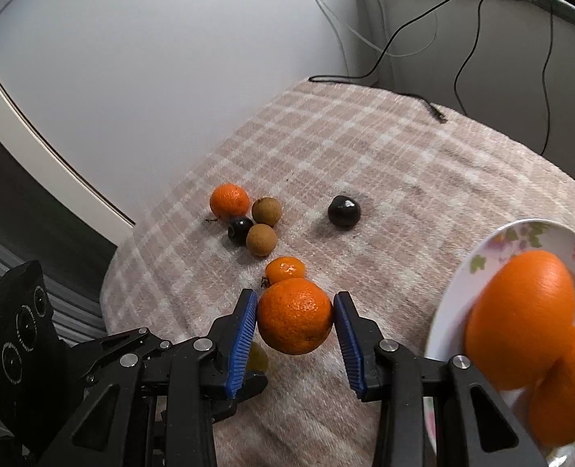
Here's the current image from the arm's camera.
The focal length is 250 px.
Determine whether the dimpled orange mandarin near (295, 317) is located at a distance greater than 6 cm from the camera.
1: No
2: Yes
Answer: 2
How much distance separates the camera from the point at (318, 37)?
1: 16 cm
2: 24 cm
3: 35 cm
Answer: 3
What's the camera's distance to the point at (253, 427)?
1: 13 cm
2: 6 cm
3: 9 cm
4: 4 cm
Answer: 1
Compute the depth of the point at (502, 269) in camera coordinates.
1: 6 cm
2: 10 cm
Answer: 2
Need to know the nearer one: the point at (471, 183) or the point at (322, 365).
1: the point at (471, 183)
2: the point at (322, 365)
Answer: 2
